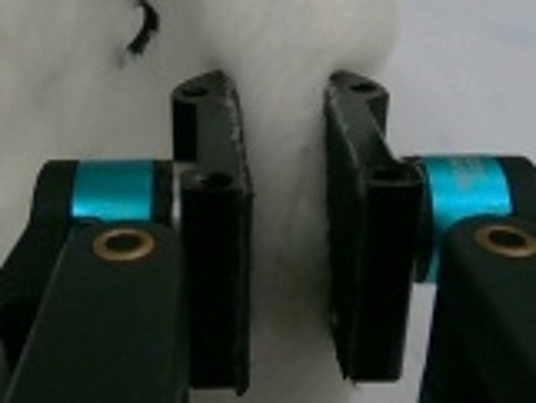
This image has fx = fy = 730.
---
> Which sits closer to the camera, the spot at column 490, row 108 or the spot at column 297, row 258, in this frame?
Pretty sure it's the spot at column 297, row 258.
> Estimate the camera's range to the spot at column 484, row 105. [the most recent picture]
Roughly 199 mm.
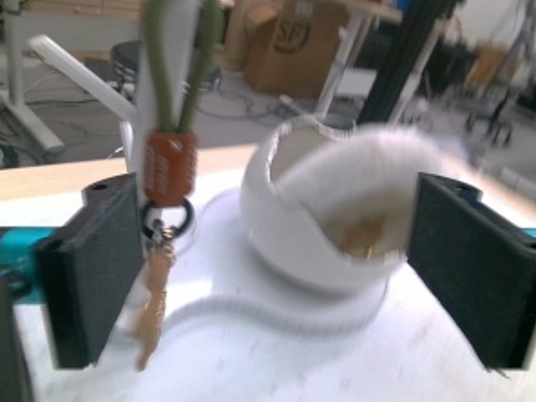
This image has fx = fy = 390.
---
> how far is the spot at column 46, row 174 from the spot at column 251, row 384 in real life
approx 255 mm
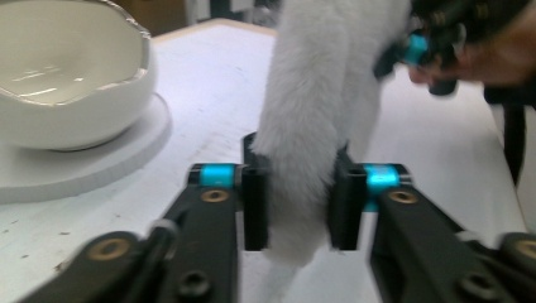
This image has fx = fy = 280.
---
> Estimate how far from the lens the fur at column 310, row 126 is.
Depth: 89 mm.
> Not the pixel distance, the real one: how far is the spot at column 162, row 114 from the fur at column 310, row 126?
Around 223 mm.
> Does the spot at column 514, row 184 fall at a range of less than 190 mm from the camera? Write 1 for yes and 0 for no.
0
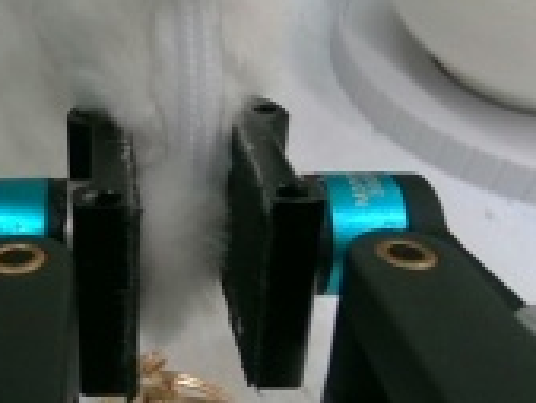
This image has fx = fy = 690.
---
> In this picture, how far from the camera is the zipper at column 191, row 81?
The camera is 104 mm from the zipper at column 191, row 81.
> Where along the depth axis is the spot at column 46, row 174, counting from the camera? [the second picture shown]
Somewhere near 342 mm.
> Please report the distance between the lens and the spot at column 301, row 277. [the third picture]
167 mm from the camera.
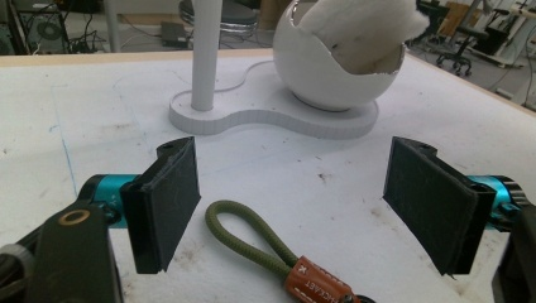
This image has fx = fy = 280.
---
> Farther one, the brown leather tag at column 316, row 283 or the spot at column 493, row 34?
That would be the spot at column 493, row 34.
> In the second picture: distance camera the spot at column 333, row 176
It's about 231 mm away.
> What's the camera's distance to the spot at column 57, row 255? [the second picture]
66 mm or so.
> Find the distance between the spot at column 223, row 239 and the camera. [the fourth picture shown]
It's 111 mm away.
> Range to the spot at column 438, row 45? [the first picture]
214 mm or so.
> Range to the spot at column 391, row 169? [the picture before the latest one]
Somewhere near 265 mm.
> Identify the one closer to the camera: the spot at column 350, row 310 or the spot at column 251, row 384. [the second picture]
The spot at column 251, row 384 is in front.
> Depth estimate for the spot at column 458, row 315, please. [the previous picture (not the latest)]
Roughly 72 mm from the viewpoint.
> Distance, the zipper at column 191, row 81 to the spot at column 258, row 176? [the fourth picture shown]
Somewhere around 19 mm.
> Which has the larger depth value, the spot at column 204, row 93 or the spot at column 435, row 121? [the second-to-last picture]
The spot at column 435, row 121 is farther.
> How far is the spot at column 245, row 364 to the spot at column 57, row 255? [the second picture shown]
They're about 204 mm apart.
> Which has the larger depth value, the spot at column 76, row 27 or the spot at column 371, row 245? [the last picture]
The spot at column 76, row 27 lies farther out.
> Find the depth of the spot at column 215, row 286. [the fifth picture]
That's 147 mm.
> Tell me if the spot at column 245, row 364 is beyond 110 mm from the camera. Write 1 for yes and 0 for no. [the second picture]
1
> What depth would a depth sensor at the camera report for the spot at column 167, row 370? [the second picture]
I'd estimate 227 mm.
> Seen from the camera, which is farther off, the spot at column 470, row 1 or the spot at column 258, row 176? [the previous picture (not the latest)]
My answer is the spot at column 470, row 1.
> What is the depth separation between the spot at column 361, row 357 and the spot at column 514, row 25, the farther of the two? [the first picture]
Something like 121 mm.
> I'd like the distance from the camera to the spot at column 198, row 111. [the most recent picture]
The depth is 252 mm.
